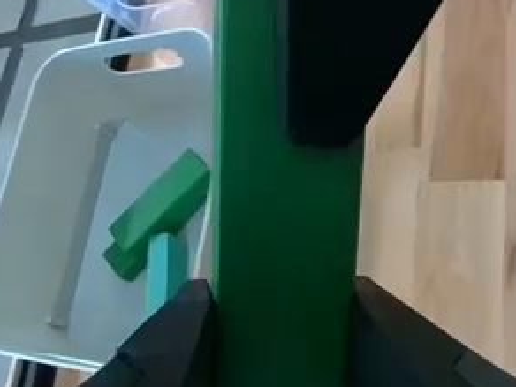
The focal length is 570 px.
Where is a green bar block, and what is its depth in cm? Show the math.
Position in the image: (285, 186)
Opposite edges: (214, 205), (359, 207)
Apparent size = √((359 - 214)² + (207 - 205)²) = 145 px
Real size ≈ 2.3 cm
Distance = focal length × real size / apparent size = 570 × 2.3 / 145 = 9.0 cm
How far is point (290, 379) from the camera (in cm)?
9.6
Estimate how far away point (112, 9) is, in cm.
43.3
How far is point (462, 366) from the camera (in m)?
0.072
